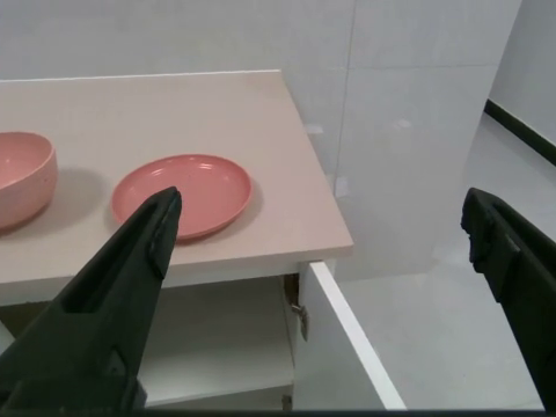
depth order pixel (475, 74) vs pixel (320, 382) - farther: pixel (475, 74)
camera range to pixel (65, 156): 57.1 cm
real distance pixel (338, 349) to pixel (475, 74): 87.3 cm
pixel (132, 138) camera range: 60.9 cm
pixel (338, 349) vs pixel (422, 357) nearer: pixel (338, 349)
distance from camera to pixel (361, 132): 103.0 cm
